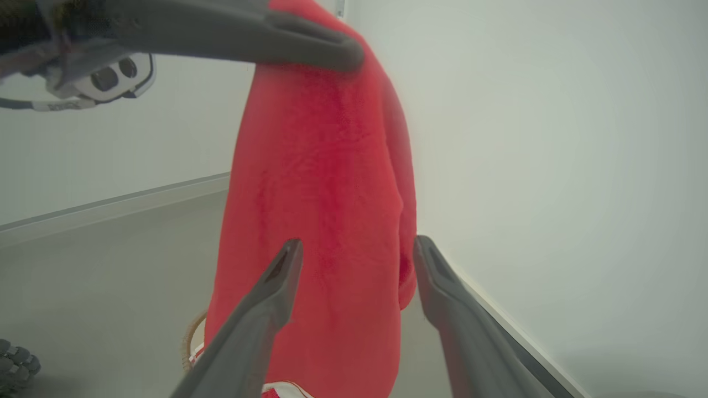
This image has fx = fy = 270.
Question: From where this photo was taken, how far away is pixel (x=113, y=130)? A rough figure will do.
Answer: 23 inches

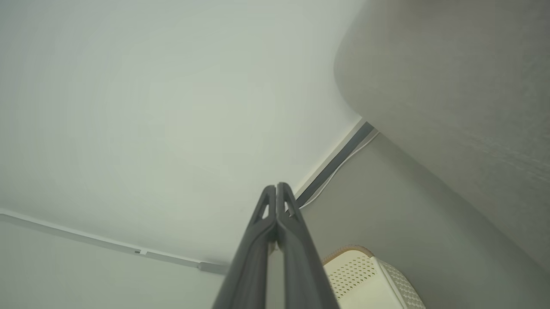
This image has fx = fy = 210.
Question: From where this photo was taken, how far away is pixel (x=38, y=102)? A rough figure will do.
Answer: 21 inches

